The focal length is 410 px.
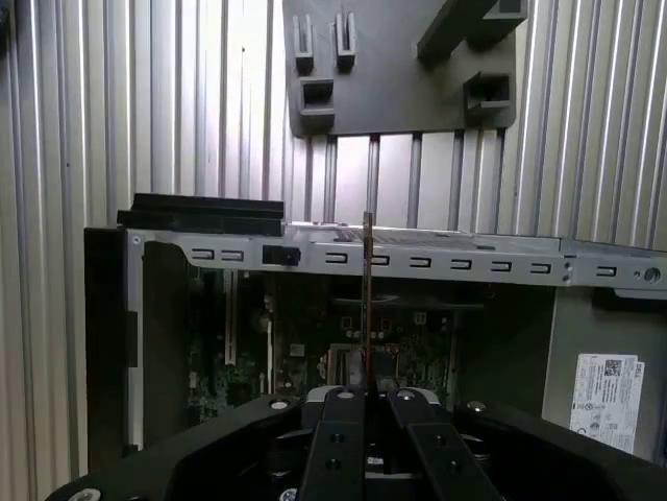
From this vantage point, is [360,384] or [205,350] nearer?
[360,384]

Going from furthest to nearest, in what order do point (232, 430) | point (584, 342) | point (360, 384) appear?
point (584, 342) → point (360, 384) → point (232, 430)

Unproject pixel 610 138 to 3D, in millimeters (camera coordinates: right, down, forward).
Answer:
(259, -109, 382)

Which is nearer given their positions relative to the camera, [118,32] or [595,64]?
[118,32]

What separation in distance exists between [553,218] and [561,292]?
175 mm

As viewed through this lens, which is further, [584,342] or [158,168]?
[158,168]

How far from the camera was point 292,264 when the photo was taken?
21.5cm

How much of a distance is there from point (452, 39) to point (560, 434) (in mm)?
309

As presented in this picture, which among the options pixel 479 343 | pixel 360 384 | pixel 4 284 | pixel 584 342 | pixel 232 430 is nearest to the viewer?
pixel 232 430

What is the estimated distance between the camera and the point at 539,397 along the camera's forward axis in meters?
0.253

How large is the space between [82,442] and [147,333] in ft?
0.827

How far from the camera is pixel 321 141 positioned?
1.217ft

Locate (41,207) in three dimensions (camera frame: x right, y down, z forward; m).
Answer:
(-0.264, -0.043, 0.367)

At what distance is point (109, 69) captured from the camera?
355 mm

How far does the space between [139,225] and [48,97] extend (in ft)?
0.765

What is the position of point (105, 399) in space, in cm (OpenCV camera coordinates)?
(-12.4, 7.8, 22.2)

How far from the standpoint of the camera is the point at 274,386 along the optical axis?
36.7 centimetres

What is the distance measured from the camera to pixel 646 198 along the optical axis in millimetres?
390

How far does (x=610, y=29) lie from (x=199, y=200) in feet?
1.300

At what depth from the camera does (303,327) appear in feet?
1.252

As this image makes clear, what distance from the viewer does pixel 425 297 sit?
0.780 feet

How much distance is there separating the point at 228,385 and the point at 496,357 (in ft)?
0.777

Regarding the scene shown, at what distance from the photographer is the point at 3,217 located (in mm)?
367
